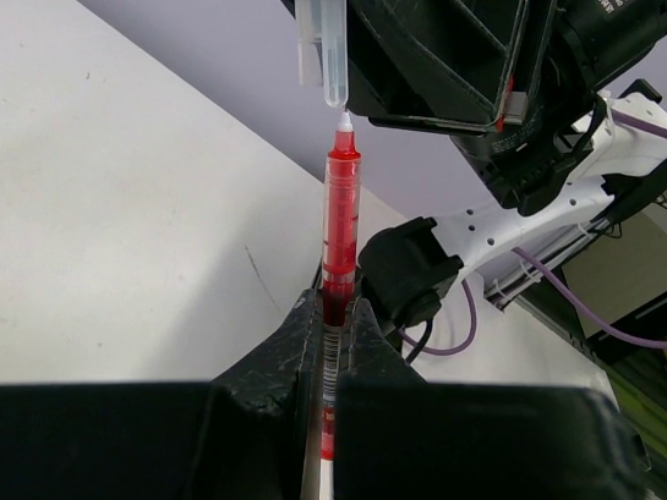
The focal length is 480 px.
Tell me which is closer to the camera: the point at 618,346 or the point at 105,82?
the point at 105,82

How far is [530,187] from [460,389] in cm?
28.7

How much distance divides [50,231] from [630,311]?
3.33 meters

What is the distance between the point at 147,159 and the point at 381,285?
28.5 centimetres

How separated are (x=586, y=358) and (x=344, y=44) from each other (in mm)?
942

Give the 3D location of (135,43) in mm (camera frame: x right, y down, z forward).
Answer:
(-276, -289, 682)

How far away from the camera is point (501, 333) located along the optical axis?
2.425 ft

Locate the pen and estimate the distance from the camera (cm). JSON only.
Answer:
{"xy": [342, 219], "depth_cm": 12.8}

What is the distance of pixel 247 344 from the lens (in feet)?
1.45

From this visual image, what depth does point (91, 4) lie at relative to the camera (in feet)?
2.18

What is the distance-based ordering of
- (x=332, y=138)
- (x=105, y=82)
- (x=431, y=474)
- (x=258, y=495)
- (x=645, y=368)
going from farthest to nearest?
(x=645, y=368) → (x=332, y=138) → (x=105, y=82) → (x=258, y=495) → (x=431, y=474)

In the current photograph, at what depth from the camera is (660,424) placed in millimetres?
3016

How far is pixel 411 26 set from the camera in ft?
0.41

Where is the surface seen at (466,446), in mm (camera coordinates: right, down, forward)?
(9, 13, 31)

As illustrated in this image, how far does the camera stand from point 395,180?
0.74 metres

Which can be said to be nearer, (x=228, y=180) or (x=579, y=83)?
(x=579, y=83)

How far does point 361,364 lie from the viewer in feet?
0.29

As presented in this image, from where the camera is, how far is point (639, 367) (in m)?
3.46
